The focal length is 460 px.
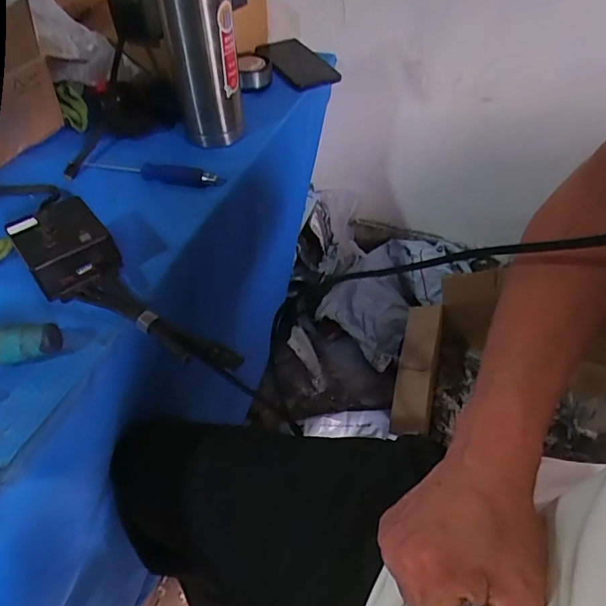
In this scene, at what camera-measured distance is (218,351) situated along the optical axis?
39.3 cm

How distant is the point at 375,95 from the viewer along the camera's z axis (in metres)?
0.82

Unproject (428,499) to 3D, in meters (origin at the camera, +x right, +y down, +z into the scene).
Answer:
(0.073, 0.113, 0.265)

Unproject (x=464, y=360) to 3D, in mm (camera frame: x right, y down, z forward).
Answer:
(360, 129, 1025)

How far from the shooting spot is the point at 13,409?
1.161ft

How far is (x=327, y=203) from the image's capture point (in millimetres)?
939

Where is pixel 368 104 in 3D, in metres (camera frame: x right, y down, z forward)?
(0.118, -0.356, 0.838)

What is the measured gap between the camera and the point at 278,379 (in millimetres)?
1044

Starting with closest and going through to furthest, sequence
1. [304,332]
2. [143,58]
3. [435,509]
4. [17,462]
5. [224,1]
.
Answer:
[435,509]
[17,462]
[224,1]
[143,58]
[304,332]

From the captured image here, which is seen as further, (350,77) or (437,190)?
(437,190)

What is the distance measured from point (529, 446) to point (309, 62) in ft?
2.35

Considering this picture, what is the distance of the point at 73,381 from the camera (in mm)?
370

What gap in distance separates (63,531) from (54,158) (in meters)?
0.43

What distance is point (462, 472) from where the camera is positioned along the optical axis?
0.26 meters

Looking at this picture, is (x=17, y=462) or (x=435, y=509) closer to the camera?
(x=435, y=509)

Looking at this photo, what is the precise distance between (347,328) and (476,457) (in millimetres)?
730

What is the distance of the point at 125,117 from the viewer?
661 mm

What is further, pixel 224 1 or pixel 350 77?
pixel 350 77

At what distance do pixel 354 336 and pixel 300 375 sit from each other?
6.08 inches

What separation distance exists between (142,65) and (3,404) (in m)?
0.50

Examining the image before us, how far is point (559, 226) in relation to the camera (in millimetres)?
312

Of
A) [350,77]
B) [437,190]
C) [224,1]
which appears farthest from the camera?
[437,190]

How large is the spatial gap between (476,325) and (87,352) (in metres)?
0.81
